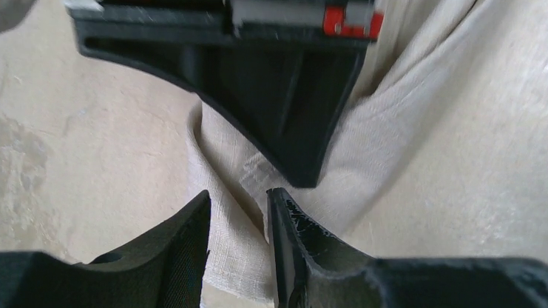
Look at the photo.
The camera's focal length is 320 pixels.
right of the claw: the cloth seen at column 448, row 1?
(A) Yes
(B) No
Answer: (A) Yes
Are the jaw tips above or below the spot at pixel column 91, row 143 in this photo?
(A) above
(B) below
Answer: (B) below
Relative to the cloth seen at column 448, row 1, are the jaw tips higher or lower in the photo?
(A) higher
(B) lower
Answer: (B) lower
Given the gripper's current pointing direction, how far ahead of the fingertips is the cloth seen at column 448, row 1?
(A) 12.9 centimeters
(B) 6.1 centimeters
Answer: (B) 6.1 centimeters
